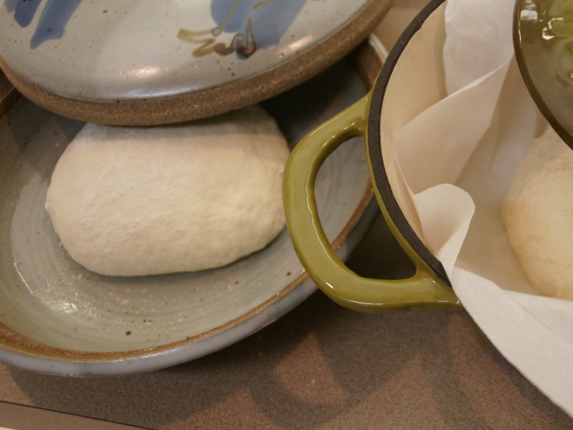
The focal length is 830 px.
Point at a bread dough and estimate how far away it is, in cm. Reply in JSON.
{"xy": [169, 194], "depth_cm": 59.7}
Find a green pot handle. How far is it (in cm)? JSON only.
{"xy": [319, 241], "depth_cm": 44.9}
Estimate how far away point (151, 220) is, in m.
0.592
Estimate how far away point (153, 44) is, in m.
0.564
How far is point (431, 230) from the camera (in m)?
0.469
